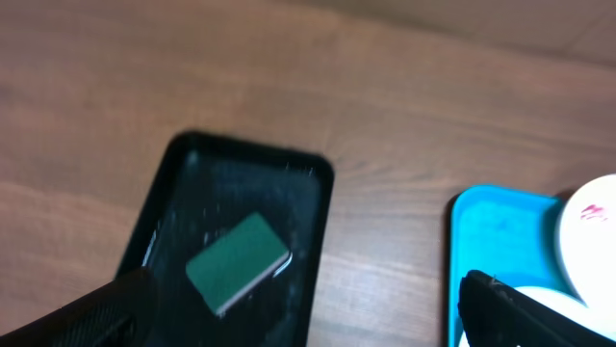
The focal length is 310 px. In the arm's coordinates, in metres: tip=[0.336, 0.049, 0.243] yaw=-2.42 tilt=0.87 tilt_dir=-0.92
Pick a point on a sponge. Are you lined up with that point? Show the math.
Sponge: at (227, 269)
Where the gripper would land if lowered vertically: (287, 303)
Offset right in the picture: about -0.059 m
Offset up in the picture: about 0.030 m
Picture right, in the arm's axes = (cos(yaw), sin(yaw)) = (cos(-2.42), sin(-2.42)) = (-0.751, -0.661)
Picture up, in the arm's axes = (-sin(yaw), cos(yaw)) = (0.661, -0.751)
Move = offset right * picture right + offset up * picture up = -0.059 * (-0.751, -0.661) + 0.030 * (0.661, -0.751) = (0.064, 0.016) m
Goal = tip + move = (0.336, 0.049) + (0.064, 0.016) = (0.400, 0.065) m
Length of the move = sqrt(0.064^2 + 0.016^2) = 0.066 m
Lined up (within 0.02 m)? 0.066 >= 0.02, so no
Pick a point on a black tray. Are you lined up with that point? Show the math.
Black tray: at (225, 178)
Where the gripper would land if lowered vertically: (287, 303)
Offset right in the picture: about -0.077 m
Offset up in the picture: about 0.134 m
Picture right, in the arm's axes = (cos(yaw), sin(yaw)) = (cos(-2.42), sin(-2.42)) = (-0.751, -0.661)
Picture up, in the arm's axes = (-sin(yaw), cos(yaw)) = (0.661, -0.751)
Move = offset right * picture right + offset up * picture up = -0.077 * (-0.751, -0.661) + 0.134 * (0.661, -0.751) = (0.146, -0.050) m
Goal = tip + move = (0.336, 0.049) + (0.146, -0.050) = (0.482, -0.001) m
Length of the move = sqrt(0.146^2 + (-0.050)^2) = 0.154 m
Lined up (within 0.02 m)? 0.154 >= 0.02, so no
